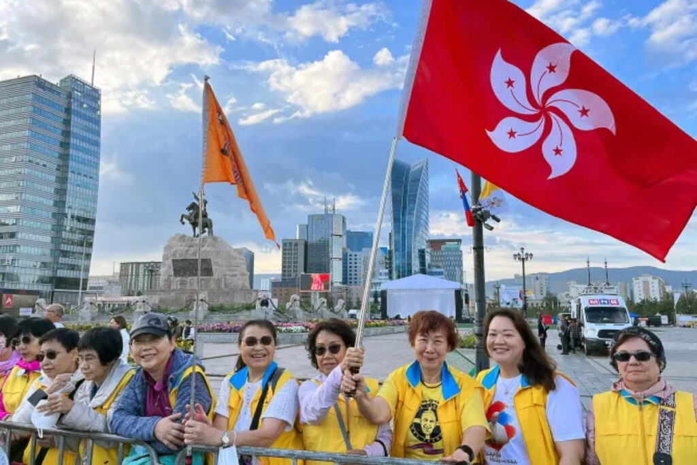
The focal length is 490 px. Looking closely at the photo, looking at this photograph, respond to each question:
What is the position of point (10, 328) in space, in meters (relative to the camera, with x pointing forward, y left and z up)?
(5.41, 3.71, -1.05)

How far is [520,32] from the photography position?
3785 millimetres

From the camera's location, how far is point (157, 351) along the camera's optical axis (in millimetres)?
2977

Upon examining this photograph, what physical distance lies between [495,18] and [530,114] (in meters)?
0.78

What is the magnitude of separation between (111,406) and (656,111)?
4.26 m

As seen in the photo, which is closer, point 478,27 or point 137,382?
point 137,382

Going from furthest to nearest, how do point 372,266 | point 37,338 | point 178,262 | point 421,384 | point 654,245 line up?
point 178,262 > point 37,338 > point 654,245 > point 421,384 > point 372,266

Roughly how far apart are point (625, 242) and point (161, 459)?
3.34m

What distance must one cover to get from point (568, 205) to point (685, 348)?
22281mm

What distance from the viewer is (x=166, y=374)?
3.01 m

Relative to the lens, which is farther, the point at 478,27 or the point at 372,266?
the point at 478,27

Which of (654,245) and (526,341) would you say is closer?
(526,341)

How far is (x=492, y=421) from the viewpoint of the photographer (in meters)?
2.80

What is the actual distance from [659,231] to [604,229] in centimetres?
40

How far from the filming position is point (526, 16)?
374 cm

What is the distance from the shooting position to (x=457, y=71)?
149 inches

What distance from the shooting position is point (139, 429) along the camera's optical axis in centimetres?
274

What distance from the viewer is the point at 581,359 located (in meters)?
16.5

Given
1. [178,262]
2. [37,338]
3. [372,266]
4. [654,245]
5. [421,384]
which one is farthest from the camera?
[178,262]

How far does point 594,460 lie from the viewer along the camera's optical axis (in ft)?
8.70

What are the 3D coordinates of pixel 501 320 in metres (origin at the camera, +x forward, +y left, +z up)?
(2.99, -0.93, -0.53)

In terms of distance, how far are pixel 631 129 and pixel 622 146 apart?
0.14m

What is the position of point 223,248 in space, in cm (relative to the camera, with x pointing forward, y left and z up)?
(3522, 892, -112)
